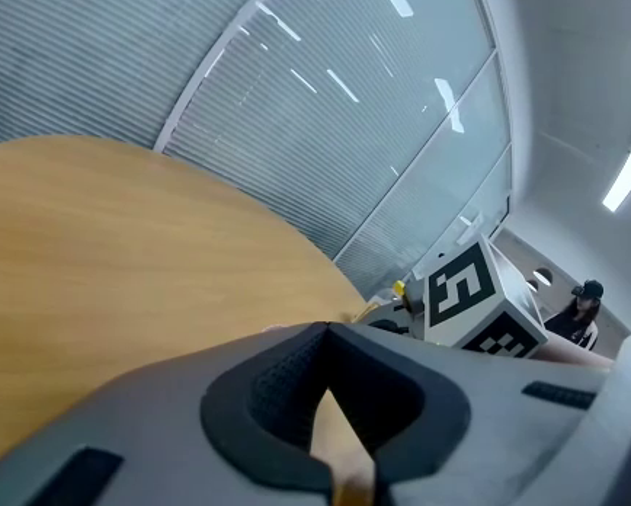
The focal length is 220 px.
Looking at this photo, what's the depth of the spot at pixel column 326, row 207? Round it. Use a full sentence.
The estimated depth of the spot at pixel column 326, row 207 from the camera is 1.10 m.
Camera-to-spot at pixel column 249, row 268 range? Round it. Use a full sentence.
The range from the camera to the spot at pixel column 249, row 268 is 0.46 m.
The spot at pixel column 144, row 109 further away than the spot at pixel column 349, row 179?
No.
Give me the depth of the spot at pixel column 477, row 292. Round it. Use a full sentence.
The spot at pixel column 477, row 292 is at a depth of 0.12 m.
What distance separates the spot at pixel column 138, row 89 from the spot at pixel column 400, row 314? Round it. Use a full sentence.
The 3D distance between the spot at pixel column 138, row 89 and the spot at pixel column 400, row 314 comes to 0.86 m.
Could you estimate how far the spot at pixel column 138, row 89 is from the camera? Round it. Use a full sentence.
From where the picture was taken, the spot at pixel column 138, row 89 is about 0.45 m away.
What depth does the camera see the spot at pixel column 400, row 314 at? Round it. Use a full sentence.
The spot at pixel column 400, row 314 sits 0.21 m from the camera.
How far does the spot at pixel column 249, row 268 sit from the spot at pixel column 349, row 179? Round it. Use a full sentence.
The real-world distance between the spot at pixel column 349, row 179 and the spot at pixel column 249, row 268 is approximately 0.77 m.
